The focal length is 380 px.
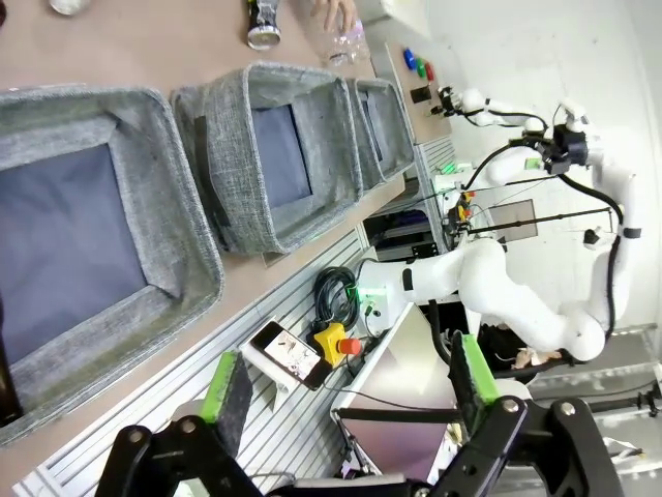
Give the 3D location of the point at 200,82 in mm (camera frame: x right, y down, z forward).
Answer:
(-181, -233, 452)

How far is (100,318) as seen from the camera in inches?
12.09

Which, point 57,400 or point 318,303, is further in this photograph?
point 318,303

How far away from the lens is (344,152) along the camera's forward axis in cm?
62.8

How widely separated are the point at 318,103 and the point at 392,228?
6.047 feet

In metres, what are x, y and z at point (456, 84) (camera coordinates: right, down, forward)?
(1.047, -1.436, 2.840)

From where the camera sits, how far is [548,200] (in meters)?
2.787

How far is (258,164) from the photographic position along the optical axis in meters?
0.376

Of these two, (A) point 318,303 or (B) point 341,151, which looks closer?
(B) point 341,151

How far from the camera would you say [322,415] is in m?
0.816

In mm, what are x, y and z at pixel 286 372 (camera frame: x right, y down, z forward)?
(-83, 207, 633)

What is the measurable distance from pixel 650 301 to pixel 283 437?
371.5 cm

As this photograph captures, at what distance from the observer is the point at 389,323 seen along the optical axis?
1033 mm

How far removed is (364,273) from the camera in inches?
39.68

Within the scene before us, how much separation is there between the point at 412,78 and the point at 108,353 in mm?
2013

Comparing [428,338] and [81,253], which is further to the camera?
[428,338]

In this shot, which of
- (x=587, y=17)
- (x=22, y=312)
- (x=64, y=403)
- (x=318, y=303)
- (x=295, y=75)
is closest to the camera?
(x=64, y=403)

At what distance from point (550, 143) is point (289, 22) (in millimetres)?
617

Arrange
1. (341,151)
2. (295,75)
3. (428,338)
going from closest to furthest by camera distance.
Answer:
(295,75)
(341,151)
(428,338)

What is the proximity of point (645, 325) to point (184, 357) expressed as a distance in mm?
4036

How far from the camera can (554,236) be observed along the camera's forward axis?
294.2 centimetres

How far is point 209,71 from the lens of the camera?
0.467m

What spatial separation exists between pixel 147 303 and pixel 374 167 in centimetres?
51.0
